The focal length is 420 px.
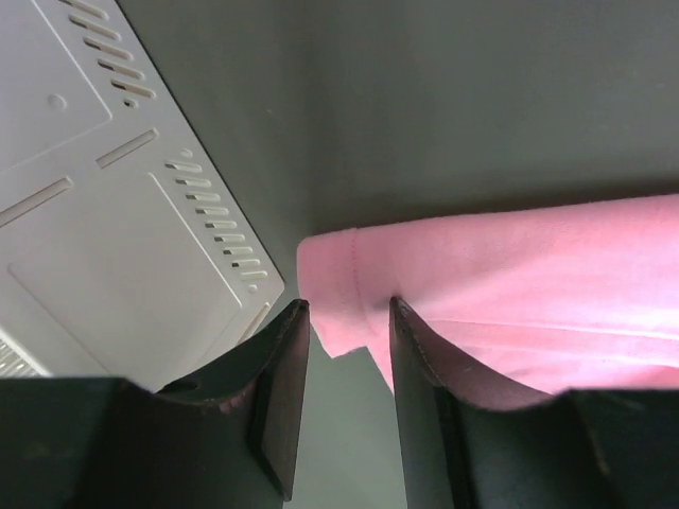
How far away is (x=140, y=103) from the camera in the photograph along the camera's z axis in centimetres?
13.6

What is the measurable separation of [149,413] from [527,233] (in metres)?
0.111

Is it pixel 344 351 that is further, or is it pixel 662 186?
pixel 344 351

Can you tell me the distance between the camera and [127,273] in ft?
0.411

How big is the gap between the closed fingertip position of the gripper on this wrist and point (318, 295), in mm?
16

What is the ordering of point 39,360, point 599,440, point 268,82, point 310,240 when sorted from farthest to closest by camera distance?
point 310,240 → point 268,82 → point 39,360 → point 599,440

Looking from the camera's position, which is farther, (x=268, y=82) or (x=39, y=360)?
(x=268, y=82)

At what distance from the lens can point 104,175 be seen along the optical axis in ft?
0.403

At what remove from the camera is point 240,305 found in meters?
0.163

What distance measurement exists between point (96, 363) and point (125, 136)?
0.229ft

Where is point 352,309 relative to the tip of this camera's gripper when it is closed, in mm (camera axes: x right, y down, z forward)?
(2, 1, 8)

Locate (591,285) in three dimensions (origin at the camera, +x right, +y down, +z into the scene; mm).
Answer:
(72, 9, 120)

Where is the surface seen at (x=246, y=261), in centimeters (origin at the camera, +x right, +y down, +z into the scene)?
(-4.0, 0.3, 17.0)

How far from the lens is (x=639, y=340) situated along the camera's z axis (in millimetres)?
125

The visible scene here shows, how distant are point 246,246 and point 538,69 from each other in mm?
120

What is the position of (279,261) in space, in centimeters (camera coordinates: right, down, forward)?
(-2.9, 0.3, 18.2)

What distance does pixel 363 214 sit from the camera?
0.492 ft

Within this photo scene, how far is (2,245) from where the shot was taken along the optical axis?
0.325 feet

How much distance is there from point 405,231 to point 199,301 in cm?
7.6

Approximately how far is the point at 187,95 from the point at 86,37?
0.108ft

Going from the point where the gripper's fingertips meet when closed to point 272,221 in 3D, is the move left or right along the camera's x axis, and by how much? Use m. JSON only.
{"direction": "left", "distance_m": 0.031}

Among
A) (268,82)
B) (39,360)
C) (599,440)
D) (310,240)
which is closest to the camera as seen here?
(599,440)

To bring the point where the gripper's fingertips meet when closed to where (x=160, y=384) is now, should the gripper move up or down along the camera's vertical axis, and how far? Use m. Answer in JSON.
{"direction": "down", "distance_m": 0.021}

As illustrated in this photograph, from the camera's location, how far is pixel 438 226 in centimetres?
13.5

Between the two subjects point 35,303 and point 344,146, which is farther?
point 344,146

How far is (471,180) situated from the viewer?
12.7 cm

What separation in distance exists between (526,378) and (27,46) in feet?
0.611
